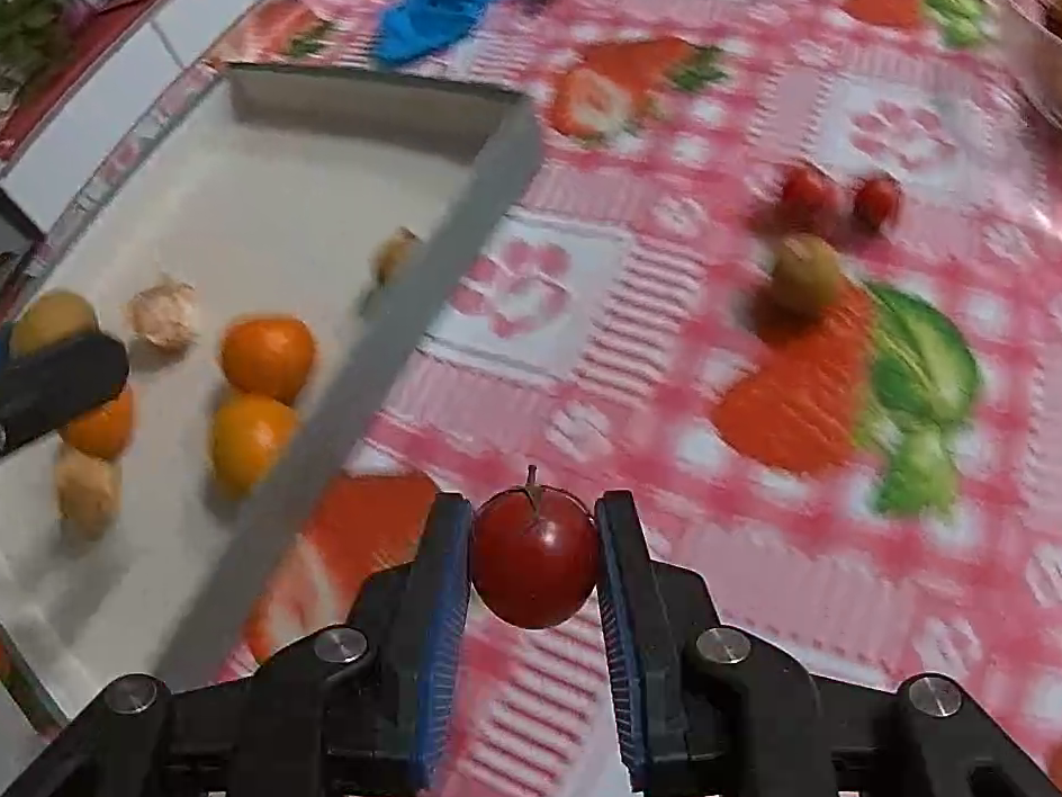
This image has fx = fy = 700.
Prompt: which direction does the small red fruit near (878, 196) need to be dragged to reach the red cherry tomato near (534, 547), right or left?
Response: left

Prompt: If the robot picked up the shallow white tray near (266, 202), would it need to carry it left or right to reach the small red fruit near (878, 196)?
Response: right

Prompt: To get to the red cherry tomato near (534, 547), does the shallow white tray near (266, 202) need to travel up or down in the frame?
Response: down

